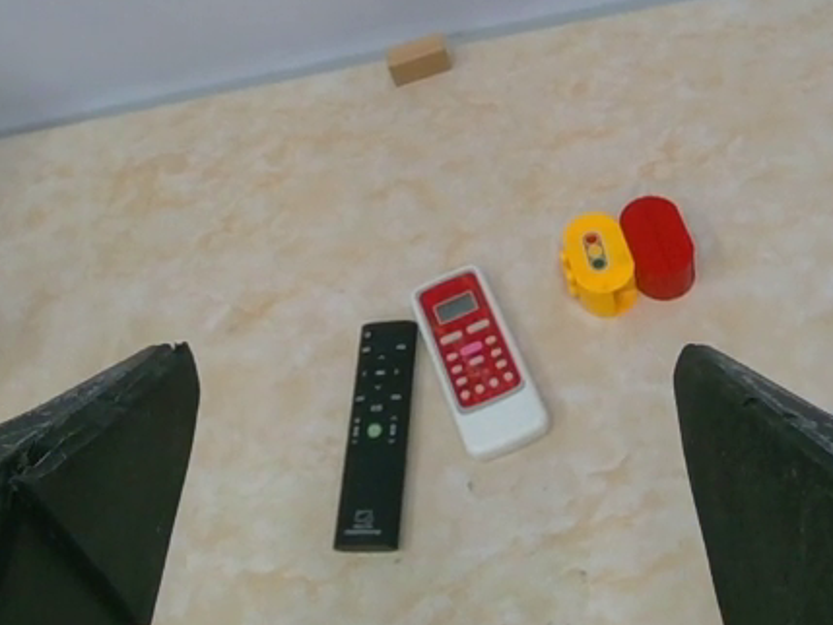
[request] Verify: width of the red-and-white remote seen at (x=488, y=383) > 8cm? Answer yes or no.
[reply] No
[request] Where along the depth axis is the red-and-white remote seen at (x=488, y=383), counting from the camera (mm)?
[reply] Depth: 522mm.
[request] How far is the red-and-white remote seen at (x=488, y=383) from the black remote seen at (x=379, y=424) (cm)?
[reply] Best guess: 7.3cm.
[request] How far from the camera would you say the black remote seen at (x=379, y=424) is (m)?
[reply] The black remote seen at (x=379, y=424) sits about 0.528m away.
